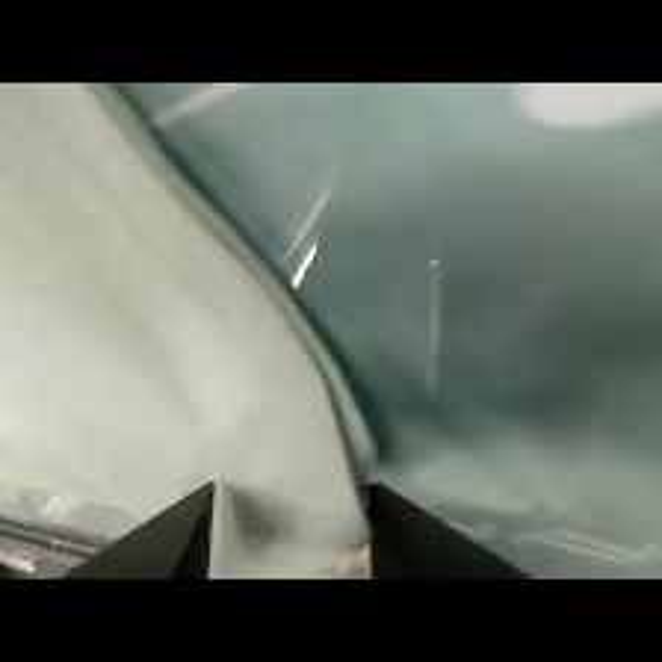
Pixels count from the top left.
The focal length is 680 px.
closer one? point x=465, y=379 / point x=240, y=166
point x=240, y=166
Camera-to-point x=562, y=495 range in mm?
159 millimeters
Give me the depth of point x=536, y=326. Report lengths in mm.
120 millimeters
